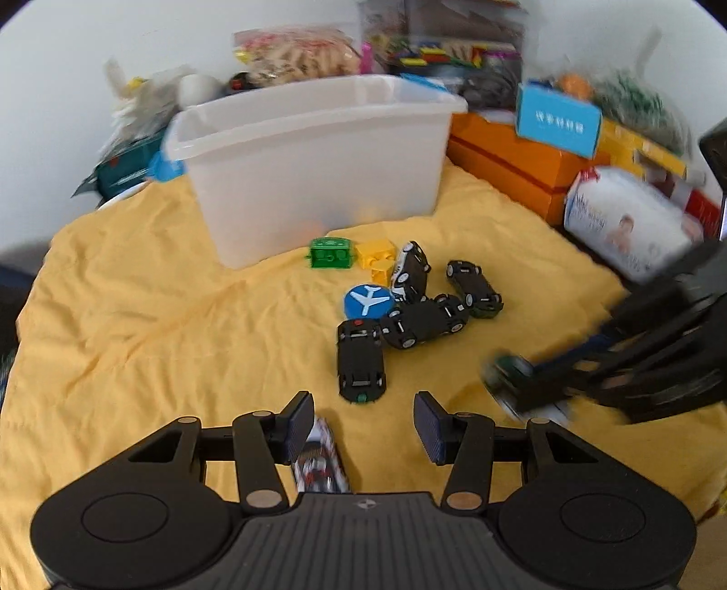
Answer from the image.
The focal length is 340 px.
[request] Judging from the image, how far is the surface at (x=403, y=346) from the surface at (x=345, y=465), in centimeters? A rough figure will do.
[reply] 9 cm
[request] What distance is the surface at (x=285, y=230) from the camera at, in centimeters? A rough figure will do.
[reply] 30 cm
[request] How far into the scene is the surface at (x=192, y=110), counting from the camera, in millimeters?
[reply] 285 mm
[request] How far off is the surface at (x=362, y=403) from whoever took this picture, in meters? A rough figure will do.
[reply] 0.21 m
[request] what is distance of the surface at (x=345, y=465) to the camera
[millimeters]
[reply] 181 mm
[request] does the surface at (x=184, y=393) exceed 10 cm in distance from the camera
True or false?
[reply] True
